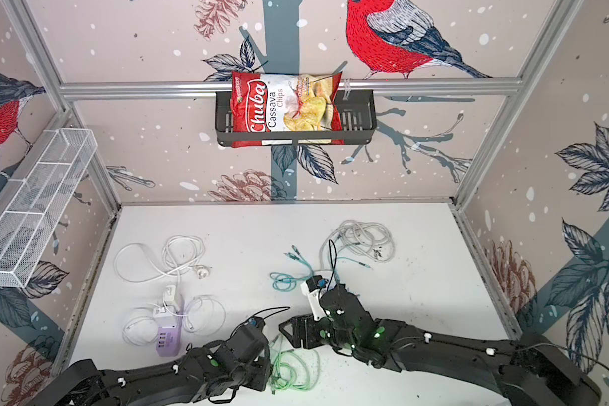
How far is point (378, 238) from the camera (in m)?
1.148
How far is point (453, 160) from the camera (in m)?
1.180
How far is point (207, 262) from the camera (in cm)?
108.9
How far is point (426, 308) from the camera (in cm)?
97.8
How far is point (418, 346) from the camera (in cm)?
57.1
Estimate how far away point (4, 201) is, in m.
0.741
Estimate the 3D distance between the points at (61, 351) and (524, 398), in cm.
100.8
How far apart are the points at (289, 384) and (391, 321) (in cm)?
31.0
